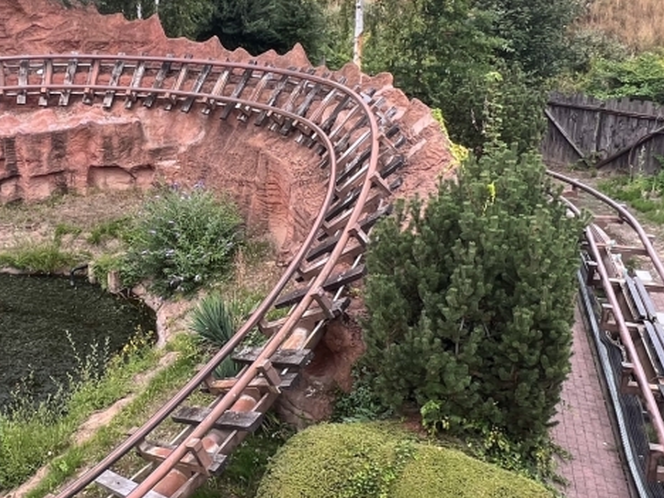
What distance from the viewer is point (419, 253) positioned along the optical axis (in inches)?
292

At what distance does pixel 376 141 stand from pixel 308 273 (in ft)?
9.15

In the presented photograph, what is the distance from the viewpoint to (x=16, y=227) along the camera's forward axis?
15.4m

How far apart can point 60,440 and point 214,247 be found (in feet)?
17.6

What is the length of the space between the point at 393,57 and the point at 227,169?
22.5 feet

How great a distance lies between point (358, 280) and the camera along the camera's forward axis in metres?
8.98

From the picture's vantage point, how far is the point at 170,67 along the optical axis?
17694 mm

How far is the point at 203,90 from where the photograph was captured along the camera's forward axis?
1705 centimetres

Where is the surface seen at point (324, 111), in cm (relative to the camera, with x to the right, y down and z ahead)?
(-18, -252, 1438)

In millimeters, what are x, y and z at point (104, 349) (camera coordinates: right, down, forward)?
(-3486, 1549, 11666)

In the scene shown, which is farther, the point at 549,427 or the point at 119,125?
the point at 119,125

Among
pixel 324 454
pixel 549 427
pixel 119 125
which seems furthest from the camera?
pixel 119 125

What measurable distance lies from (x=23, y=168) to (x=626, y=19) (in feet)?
83.5

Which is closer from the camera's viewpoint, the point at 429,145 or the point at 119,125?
the point at 429,145

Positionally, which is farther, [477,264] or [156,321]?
[156,321]

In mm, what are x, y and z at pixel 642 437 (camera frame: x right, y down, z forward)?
(2895, 1792, 8315)

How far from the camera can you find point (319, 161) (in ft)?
43.3

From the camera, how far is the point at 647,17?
32723mm

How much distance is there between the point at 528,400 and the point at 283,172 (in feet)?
24.4

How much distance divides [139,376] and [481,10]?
53.3 ft

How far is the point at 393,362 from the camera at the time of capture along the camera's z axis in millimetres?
7277

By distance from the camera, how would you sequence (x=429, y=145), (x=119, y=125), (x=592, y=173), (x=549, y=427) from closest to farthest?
(x=549, y=427), (x=429, y=145), (x=119, y=125), (x=592, y=173)

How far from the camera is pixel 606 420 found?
8.97 metres
